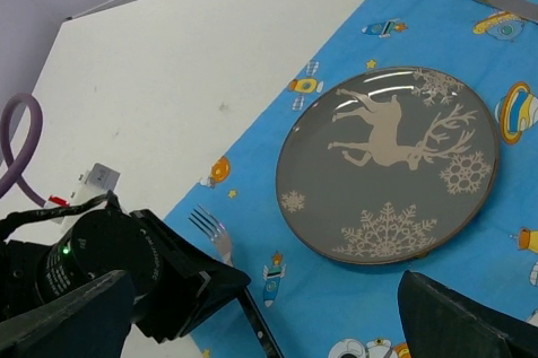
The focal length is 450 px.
If you had to point to where the grey reindeer plate at pixel (388,165) isn't, would you point left or right of centre?
left
The grey reindeer plate at pixel (388,165) would end up on which side, left or right, if the picture were turned through 180°?
left
